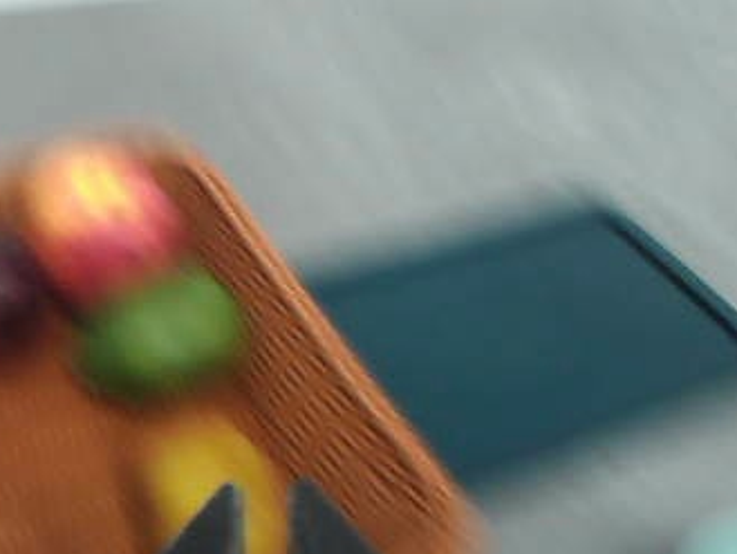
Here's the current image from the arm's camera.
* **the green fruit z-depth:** 45.7 centimeters
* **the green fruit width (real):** 4.8 centimeters
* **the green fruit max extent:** 7.7 centimeters
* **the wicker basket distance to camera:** 43.3 centimeters
